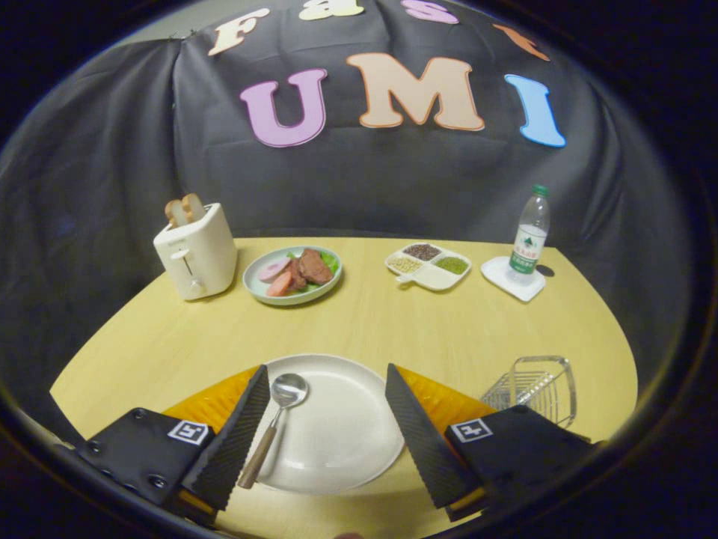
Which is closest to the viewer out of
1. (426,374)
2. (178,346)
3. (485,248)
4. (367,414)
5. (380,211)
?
(367,414)

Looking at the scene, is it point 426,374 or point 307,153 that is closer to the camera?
point 426,374

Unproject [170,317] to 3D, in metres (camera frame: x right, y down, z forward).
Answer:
(-0.396, 0.115, 0.399)

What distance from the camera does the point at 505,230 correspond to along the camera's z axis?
64.5 cm

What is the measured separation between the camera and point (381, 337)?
36.1 centimetres

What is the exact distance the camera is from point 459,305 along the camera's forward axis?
410 mm

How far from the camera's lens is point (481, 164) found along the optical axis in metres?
0.552

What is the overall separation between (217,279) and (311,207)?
0.395 m

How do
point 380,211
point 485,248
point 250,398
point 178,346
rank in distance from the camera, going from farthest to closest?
point 380,211
point 485,248
point 178,346
point 250,398

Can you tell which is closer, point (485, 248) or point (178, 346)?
point (178, 346)

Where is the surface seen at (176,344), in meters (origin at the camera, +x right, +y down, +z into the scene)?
(-0.329, 0.156, 0.335)

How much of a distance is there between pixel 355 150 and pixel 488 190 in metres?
0.390

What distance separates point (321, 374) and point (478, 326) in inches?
10.36

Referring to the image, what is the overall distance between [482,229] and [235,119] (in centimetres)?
85.4

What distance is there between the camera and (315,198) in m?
0.706

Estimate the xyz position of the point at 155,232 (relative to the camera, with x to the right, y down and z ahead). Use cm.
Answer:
(-78.2, -18.0, 70.5)

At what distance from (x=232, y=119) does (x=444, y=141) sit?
0.641 m

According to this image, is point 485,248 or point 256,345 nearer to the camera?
point 256,345

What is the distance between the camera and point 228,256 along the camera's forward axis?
0.528 meters

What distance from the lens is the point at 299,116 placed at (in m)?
0.551

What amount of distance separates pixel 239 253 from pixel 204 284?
0.219 metres

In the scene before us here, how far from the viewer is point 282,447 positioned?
0.193 meters

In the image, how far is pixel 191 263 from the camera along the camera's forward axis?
0.404 meters
